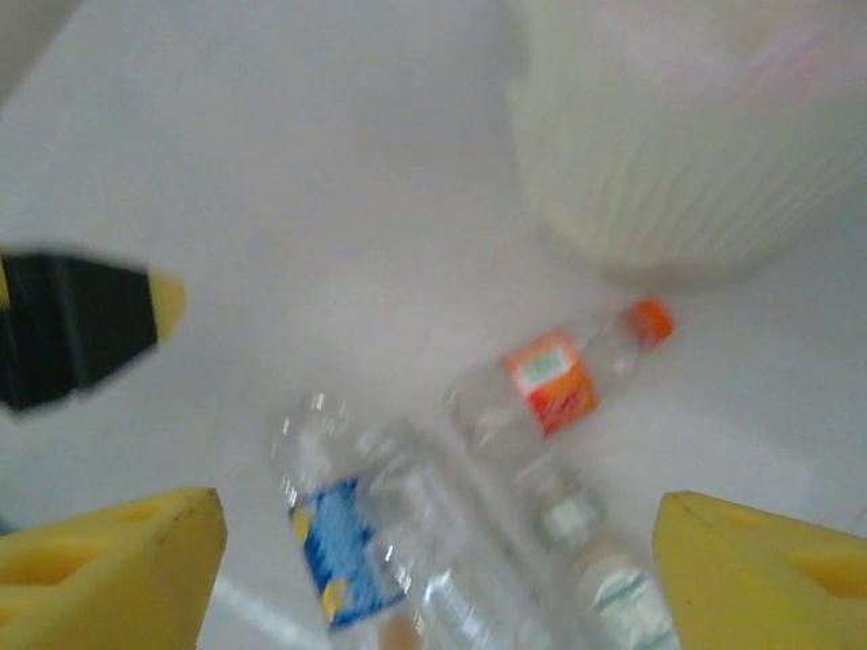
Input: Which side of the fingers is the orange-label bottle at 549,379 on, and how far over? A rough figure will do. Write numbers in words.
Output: three inches to the right
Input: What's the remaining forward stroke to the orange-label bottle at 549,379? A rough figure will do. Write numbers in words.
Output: eight inches
